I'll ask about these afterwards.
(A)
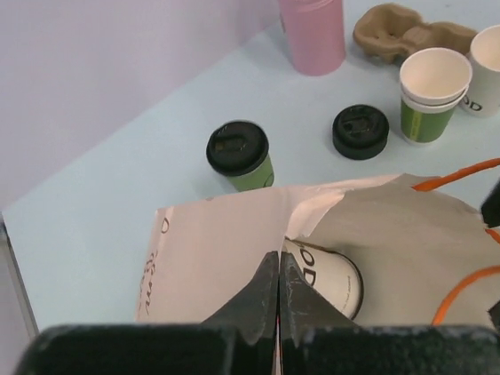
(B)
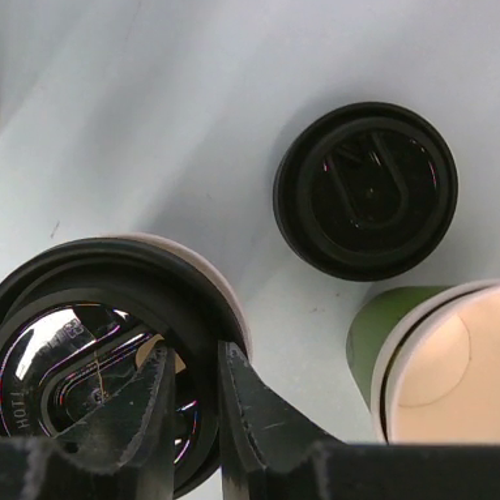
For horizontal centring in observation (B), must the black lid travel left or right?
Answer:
Left
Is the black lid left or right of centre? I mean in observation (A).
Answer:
Right
